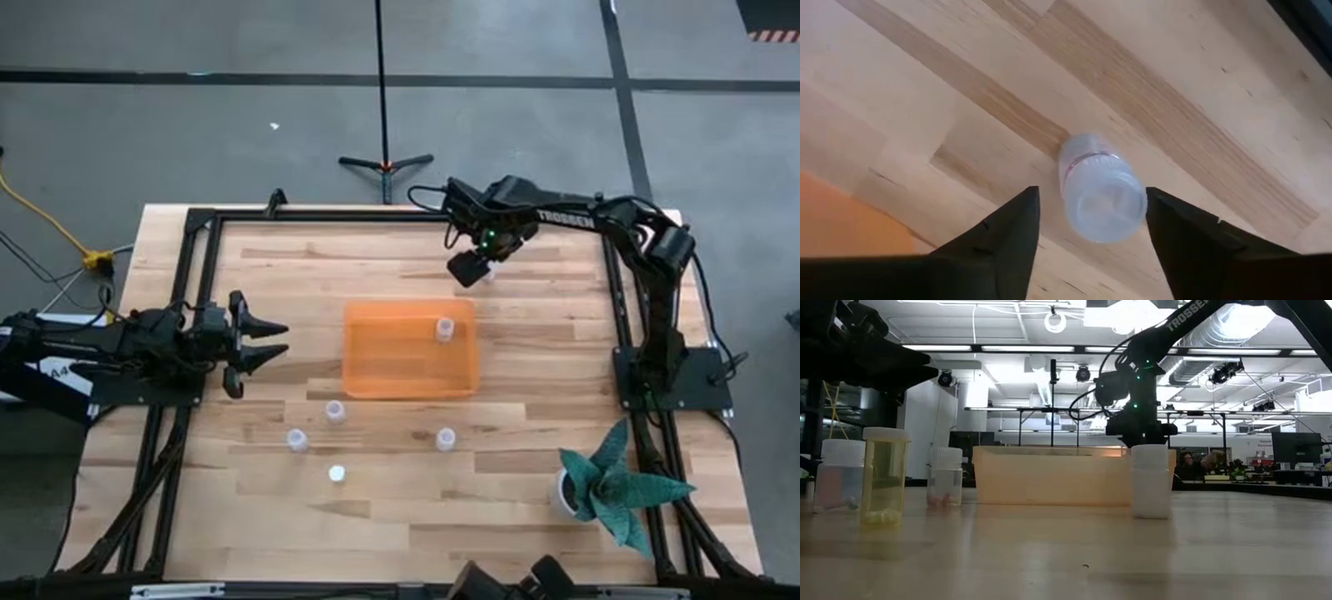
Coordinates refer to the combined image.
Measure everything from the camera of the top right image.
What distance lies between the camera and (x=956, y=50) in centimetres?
13.6

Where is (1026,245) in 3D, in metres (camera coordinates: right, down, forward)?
(-0.014, 0.030, 0.084)

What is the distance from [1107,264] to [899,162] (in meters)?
0.14

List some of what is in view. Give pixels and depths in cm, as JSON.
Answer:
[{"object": "translucent bottle", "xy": [1101, 196], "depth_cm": 10.0}]

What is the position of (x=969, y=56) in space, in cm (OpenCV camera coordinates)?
(-5.1, -4.8, 13.7)

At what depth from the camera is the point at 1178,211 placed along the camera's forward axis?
8.0cm

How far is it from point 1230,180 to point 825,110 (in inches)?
9.30

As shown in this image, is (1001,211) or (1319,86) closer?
(1001,211)

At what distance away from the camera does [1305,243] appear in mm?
193

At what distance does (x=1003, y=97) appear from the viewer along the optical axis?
0.14m

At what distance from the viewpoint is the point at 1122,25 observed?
5.52 inches

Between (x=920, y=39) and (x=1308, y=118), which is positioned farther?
(x=1308, y=118)

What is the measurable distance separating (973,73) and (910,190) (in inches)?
3.03

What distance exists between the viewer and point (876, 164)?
14.8 cm

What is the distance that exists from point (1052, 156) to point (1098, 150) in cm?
3.0

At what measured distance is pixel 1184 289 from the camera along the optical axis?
7.7 cm

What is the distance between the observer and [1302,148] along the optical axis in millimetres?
171
